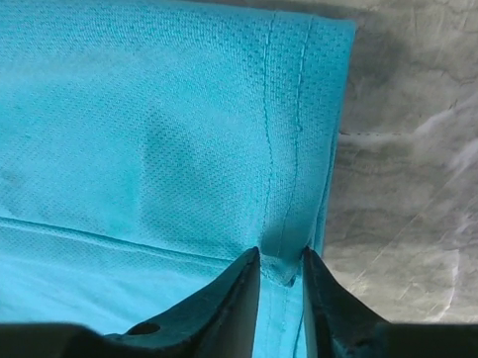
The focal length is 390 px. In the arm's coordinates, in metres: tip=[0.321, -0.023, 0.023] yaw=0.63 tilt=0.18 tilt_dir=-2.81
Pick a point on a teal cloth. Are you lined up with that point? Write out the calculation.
Teal cloth: pixel (152, 136)
Going straight down, the gripper lands at: (280, 253)
Gap right in the image ≈ -0.038 m
Gap up in the image ≈ 0.049 m
Image right, in the arm's axes = (cos(yaw), sin(yaw)) = (cos(0.63), sin(0.63)) = (0.808, 0.589)
Image up, in the arm's axes = (-sin(yaw), cos(yaw)) = (-0.589, 0.808)
Move = gap right * image right + gap up * image up = -0.038 * (0.808, 0.589) + 0.049 * (-0.589, 0.808) = (-0.060, 0.017) m
New position = tip + move = (0.321, -0.023) + (-0.060, 0.017) = (0.261, -0.006) m
Distance to move = sqrt((-0.060)^2 + 0.017^2) = 0.062 m
Lined up (within 0.02 m)? 0.062 >= 0.02, so no
